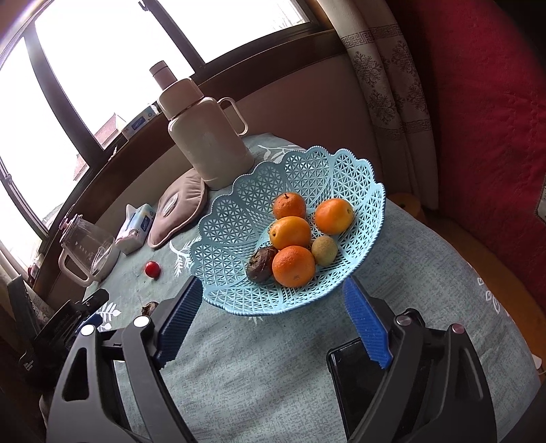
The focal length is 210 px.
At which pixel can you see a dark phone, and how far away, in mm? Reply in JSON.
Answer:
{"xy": [351, 378], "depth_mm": 111}

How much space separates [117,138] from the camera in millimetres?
598

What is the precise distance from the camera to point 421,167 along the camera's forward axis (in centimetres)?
72.6

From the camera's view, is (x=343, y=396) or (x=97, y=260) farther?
(x=97, y=260)

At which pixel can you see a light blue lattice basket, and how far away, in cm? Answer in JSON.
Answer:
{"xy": [307, 167], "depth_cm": 26.8}

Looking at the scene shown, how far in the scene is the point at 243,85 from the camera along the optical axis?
1.840 ft

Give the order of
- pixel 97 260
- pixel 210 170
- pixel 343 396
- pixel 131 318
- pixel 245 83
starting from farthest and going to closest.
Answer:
pixel 245 83 → pixel 97 260 → pixel 210 170 → pixel 131 318 → pixel 343 396

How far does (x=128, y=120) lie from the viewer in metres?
0.59

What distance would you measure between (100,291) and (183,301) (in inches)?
7.85

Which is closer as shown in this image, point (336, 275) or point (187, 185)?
point (336, 275)

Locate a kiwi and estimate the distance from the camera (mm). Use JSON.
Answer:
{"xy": [325, 250], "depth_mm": 186}

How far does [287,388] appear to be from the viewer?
0.13 meters

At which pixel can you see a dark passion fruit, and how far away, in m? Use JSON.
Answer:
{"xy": [260, 264], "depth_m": 0.200}

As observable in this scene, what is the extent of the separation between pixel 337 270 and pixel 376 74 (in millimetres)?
742

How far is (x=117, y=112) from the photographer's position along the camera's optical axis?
1.820 feet

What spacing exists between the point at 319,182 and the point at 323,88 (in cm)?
60.7

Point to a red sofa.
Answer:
(484, 119)

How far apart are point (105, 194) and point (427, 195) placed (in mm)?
1348

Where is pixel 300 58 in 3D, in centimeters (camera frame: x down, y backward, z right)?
(-57.8, -55.9, 10.5)

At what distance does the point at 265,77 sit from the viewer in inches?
22.32

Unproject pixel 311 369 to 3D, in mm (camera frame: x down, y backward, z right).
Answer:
(118, -137, 33)

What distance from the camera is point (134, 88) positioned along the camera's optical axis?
0.53 metres
